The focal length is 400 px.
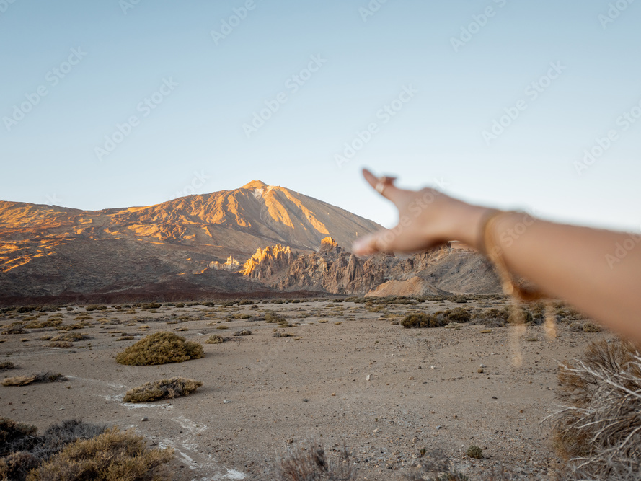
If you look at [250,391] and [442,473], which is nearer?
[442,473]

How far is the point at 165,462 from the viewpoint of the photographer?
191 inches

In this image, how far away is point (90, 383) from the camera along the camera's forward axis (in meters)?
10.1

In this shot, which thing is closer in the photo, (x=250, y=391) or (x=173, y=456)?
(x=173, y=456)

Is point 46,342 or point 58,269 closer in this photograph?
point 46,342

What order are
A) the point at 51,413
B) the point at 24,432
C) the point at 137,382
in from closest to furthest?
the point at 24,432 → the point at 51,413 → the point at 137,382

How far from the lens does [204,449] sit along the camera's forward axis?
5.70m

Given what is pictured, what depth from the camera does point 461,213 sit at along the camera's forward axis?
40.8 inches

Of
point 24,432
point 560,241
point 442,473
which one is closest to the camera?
point 560,241

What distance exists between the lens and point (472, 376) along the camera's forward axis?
9.49 metres

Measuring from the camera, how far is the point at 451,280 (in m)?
62.6

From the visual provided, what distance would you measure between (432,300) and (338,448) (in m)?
40.2

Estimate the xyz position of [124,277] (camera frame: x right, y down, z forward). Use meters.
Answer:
(-37.60, 7.24, 76.67)

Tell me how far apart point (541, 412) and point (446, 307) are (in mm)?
26706

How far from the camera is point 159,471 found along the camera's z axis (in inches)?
185

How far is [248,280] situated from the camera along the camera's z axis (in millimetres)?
76452

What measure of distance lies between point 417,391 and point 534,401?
2207 mm

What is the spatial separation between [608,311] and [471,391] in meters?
8.49

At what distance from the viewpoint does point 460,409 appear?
7.03 m

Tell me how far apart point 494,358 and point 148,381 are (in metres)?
9.58

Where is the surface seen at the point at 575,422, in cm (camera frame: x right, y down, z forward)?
(283, 203, 436)

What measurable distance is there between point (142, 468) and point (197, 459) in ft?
3.69

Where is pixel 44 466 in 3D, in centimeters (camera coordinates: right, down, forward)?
(-294, 241, 426)
